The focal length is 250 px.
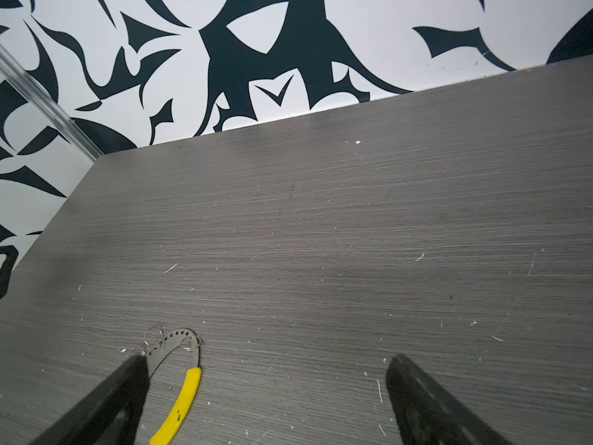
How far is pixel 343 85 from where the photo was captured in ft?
1.653

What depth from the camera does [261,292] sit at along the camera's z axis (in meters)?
0.313

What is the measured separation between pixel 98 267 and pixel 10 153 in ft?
1.375

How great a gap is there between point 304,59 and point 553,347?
49.4cm

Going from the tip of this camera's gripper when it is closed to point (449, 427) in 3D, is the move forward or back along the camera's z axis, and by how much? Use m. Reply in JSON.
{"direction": "back", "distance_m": 0.021}

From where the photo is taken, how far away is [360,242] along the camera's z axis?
322 millimetres

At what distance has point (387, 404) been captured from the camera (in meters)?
0.226

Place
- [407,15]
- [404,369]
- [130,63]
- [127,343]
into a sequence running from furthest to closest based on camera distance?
[130,63] > [407,15] > [127,343] > [404,369]

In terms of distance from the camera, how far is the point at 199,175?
19.39 inches

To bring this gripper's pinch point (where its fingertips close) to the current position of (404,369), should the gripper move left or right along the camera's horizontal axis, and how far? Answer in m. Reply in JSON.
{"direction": "right", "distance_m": 0.051}

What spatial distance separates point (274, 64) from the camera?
0.486 metres

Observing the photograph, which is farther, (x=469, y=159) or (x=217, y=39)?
(x=217, y=39)

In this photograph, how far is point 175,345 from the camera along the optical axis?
0.296 meters

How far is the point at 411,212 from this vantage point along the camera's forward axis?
0.330 m

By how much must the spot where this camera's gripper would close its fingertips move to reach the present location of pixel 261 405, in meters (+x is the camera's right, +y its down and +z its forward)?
(-0.023, 0.118, 0.150)

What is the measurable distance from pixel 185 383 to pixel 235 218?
22.0cm

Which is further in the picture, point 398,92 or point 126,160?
point 126,160

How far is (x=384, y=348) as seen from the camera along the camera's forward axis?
251 millimetres

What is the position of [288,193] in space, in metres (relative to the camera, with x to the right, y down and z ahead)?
(-0.016, -0.043, 0.402)

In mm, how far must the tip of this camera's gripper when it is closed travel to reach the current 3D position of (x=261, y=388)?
194

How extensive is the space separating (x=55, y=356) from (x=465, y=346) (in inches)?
20.33

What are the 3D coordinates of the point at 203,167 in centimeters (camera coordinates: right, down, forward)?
(-19.9, -10.9, 50.7)

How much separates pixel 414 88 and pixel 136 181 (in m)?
0.609

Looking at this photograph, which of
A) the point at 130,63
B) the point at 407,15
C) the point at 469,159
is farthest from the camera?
the point at 130,63

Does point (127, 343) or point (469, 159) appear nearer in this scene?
point (127, 343)

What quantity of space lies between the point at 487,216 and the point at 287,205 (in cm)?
24.3

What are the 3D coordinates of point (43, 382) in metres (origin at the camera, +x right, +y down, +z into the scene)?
(-0.352, 0.209, 0.307)
